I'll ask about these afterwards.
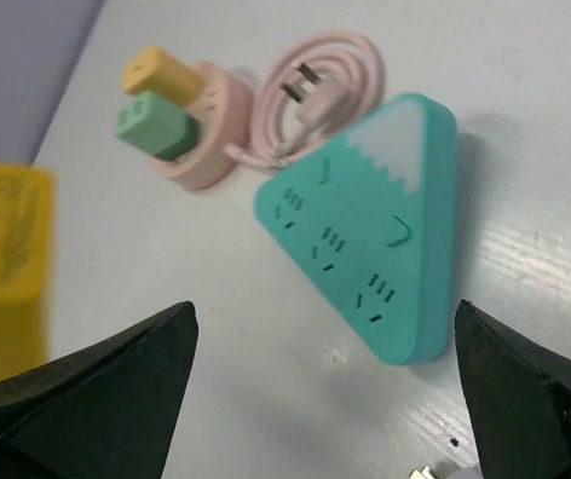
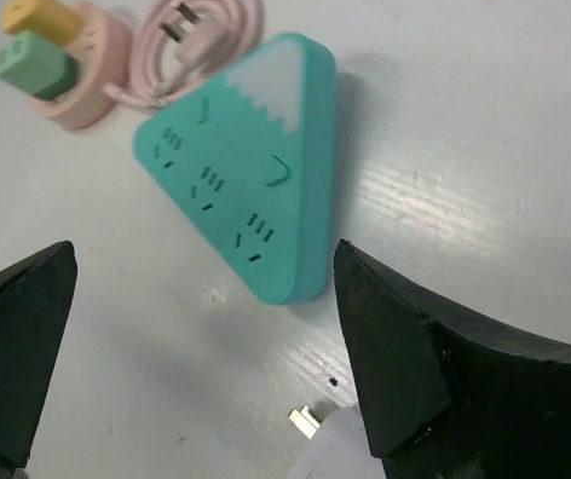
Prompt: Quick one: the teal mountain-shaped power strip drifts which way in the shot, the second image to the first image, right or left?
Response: Right

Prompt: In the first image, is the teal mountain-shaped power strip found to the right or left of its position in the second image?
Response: Right

